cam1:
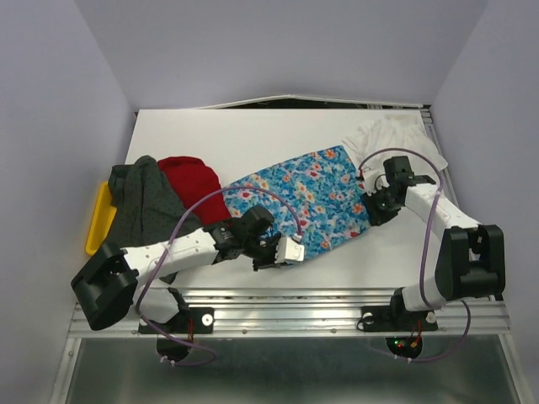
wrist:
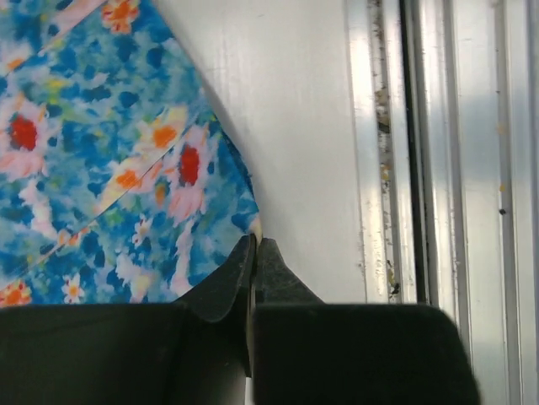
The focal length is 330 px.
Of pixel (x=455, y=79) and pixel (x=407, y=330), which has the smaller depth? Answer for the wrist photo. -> pixel (x=407, y=330)
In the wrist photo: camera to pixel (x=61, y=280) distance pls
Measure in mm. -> ~194 millimeters
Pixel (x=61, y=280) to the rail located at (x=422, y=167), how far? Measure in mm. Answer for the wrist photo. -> ~226 millimeters
